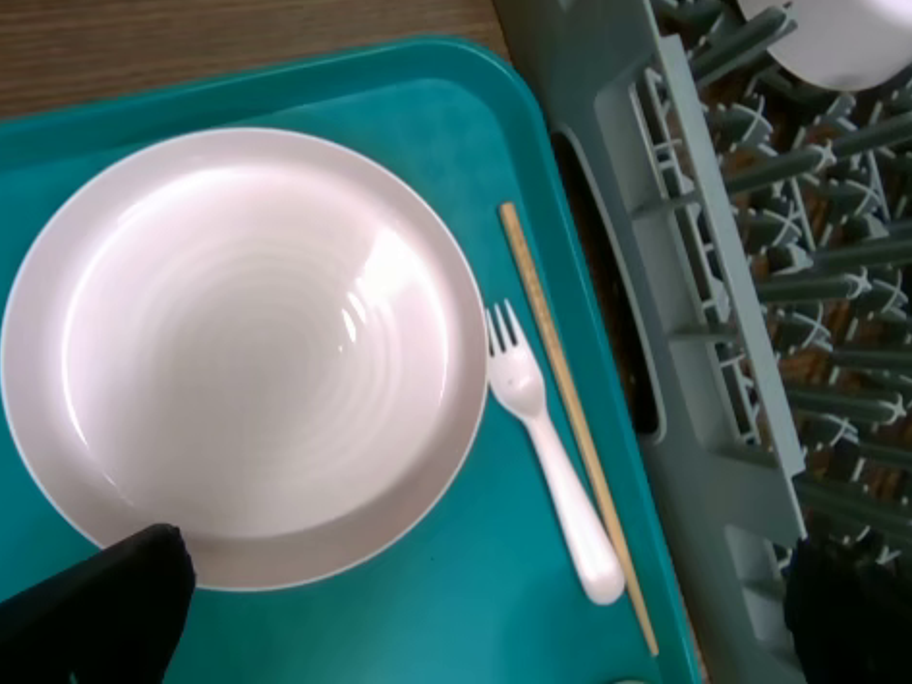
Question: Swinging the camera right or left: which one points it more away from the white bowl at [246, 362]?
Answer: right

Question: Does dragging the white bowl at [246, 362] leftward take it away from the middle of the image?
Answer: yes

